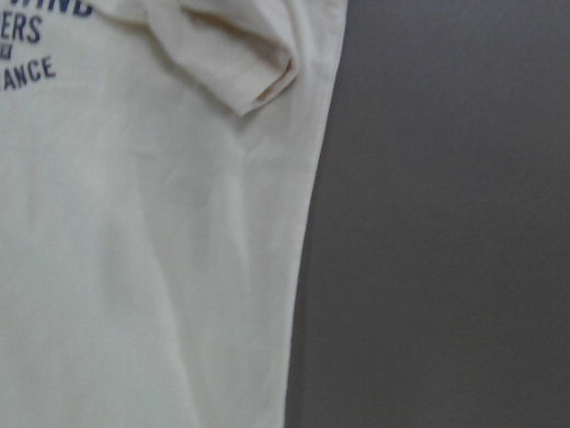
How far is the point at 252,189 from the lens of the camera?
0.22m

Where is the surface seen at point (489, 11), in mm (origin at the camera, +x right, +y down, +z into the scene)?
(87, -86, 212)

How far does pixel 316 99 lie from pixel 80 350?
15.2cm

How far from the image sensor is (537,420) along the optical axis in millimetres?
208

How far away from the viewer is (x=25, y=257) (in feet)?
0.77

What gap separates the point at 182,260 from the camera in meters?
0.23

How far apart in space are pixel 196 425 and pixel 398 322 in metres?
0.10

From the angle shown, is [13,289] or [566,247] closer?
[566,247]

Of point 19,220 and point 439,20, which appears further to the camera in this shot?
point 19,220

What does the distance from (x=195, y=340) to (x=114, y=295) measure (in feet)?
0.14

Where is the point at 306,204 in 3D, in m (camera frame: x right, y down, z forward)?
(0.009, -0.004, 0.220)

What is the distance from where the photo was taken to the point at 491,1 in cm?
21.2

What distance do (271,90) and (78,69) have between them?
91 mm

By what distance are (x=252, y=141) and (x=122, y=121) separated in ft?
0.20

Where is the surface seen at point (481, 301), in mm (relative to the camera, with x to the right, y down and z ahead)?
(82, 36, 212)

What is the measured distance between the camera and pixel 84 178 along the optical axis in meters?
0.23

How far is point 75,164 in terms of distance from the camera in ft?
0.76

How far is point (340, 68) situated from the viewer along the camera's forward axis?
0.720ft

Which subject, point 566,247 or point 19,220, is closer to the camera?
point 566,247

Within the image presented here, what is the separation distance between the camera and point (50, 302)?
0.23m

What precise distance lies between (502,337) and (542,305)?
0.02 meters
